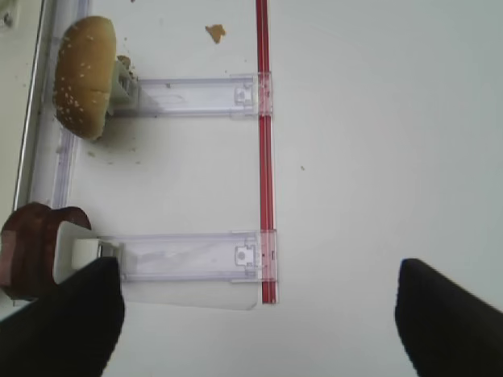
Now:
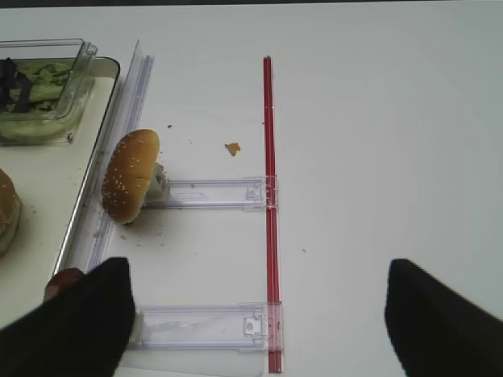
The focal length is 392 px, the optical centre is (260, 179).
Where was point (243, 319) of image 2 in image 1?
[235, 248]
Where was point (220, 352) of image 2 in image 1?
[211, 282]
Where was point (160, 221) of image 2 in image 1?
[132, 133]
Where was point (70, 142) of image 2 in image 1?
[9, 26]
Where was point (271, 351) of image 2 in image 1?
[264, 281]
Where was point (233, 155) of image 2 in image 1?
[216, 41]
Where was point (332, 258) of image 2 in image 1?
[335, 176]
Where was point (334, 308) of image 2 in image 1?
[335, 233]
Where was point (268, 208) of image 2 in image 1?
[261, 115]
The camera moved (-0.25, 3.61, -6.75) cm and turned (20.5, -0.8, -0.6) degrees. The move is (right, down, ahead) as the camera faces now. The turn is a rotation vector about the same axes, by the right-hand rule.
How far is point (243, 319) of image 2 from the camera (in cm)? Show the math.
In image 1: (235, 248)
Lens distortion: small
Corrected for the turn = (235, 248) rotated by (-20.5, 0.8, 0.6) degrees = (236, 409)
Parallax in y = 409 - 319 = 90 px
Pixels from centre = 409 - 179 = 230 px
Depth = (focal length * move down - pixels from centre * move ahead) / parallax = (392 * 3.61 - 230 * (-6.75)) / 90 = (1415.12 - (-1552.5)) / 90 = 2967.62 / 90 = 33.0 cm
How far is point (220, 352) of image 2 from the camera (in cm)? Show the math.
In image 1: (211, 282)
Lens distortion: small
Corrected for the turn = (211, 282) rotated by (-20.5, 0.8, 0.6) degrees = (206, 455)
Parallax in y = 455 - 352 = 103 px
Pixels from centre = 455 - 179 = 276 px
Depth = (focal length * move down - pixels from centre * move ahead) / parallax = (392 * 3.61 - 276 * (-6.75)) / 103 = (1415.12 - (-1863)) / 103 = 3278.12 / 103 = 31.8 cm
